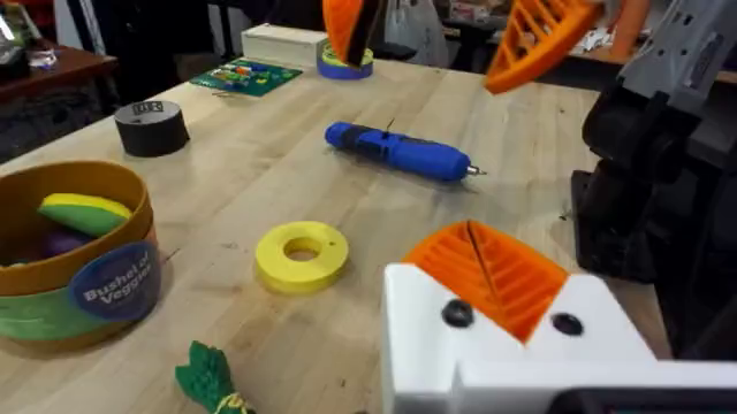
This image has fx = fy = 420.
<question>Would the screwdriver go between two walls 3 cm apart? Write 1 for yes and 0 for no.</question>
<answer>0</answer>
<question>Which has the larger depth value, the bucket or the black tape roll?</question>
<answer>black tape roll</answer>
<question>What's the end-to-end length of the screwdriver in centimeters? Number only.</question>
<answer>22.7</answer>
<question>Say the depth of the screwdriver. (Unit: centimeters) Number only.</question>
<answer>54.5</answer>
